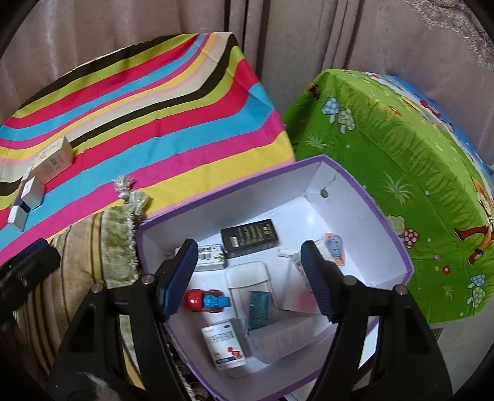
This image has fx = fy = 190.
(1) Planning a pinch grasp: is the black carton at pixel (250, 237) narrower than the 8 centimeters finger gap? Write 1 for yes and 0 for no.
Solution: 1
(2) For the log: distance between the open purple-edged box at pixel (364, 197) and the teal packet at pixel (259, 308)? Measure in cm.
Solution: 22.1
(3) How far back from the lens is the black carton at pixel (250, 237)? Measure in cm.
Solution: 27.4
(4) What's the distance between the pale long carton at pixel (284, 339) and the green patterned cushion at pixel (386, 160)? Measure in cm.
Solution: 39.0
